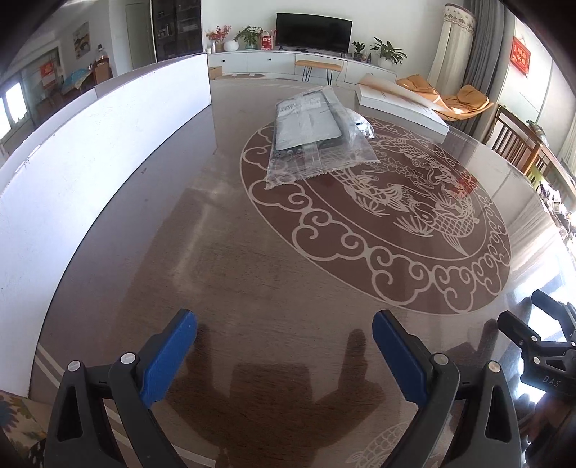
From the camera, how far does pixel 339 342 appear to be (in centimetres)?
11.9

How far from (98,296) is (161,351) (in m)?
0.104

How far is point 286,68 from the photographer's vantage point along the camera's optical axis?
1990 mm

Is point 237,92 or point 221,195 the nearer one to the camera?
point 221,195

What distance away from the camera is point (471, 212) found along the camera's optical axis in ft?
0.638

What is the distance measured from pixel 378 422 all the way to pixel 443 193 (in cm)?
24.8

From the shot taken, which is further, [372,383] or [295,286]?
[295,286]

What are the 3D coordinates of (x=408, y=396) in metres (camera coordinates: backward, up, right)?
(-0.061, -0.056, 0.049)

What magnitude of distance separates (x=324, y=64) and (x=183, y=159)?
8.183 ft

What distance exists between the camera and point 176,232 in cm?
15.8

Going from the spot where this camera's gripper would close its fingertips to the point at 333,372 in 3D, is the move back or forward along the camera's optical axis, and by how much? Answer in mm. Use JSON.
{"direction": "back", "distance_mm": 22}

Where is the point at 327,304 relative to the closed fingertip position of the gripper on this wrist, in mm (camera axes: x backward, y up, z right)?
(-2, 1, 28)

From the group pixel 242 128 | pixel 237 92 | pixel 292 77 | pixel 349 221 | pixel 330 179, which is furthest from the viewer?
pixel 292 77

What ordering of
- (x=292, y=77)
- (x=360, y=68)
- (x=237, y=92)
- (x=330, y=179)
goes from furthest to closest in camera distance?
(x=292, y=77) > (x=360, y=68) > (x=237, y=92) > (x=330, y=179)

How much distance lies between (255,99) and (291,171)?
250 millimetres

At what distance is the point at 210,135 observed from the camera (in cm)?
24.5

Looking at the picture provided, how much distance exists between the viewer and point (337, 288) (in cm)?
13.8

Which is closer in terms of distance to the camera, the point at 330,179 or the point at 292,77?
the point at 330,179

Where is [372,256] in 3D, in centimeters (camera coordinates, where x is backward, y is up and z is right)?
(-15.3, -0.4, 6.6)

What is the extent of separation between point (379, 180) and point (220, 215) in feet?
0.529

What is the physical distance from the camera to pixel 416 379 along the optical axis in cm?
6.0

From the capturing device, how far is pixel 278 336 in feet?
0.395

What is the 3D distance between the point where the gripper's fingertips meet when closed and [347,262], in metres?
0.056

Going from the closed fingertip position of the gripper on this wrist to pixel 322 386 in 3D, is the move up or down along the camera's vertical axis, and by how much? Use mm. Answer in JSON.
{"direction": "down", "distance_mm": 40}

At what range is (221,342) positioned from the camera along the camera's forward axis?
0.116m

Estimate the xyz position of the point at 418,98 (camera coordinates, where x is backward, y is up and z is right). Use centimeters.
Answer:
(-34.8, 35.0, 31.4)

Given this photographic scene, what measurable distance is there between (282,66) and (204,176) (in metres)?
2.772
